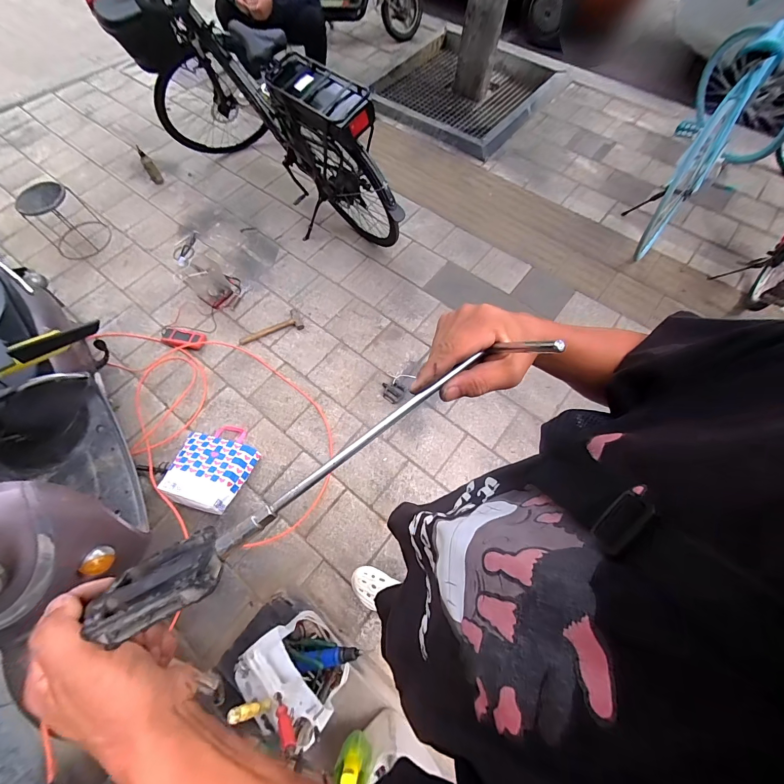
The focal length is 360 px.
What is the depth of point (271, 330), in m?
1.737
